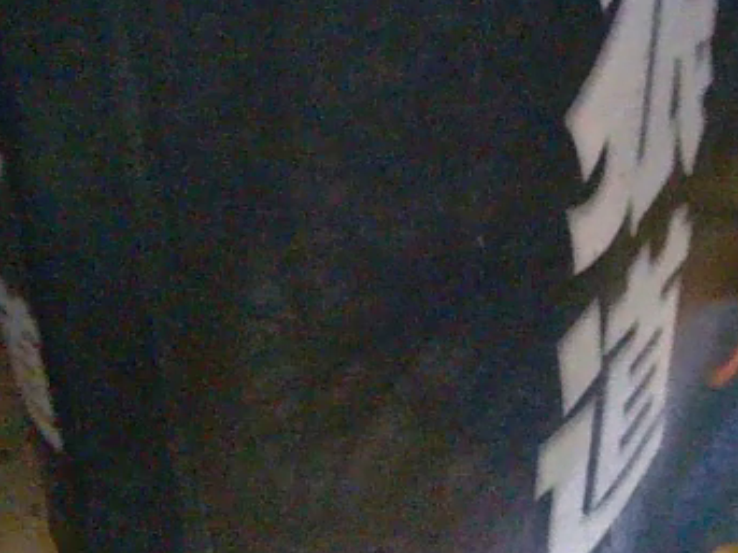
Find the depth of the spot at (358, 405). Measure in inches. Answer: about 3.1 inches
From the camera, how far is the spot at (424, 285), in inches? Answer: about 3.1 inches
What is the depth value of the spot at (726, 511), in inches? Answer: about 6.5 inches
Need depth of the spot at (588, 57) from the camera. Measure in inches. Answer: about 3.4 inches
